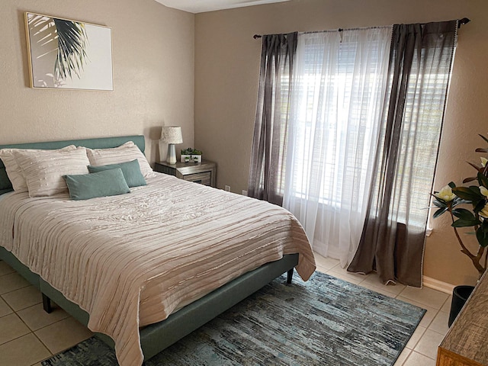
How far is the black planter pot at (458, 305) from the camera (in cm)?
273.6
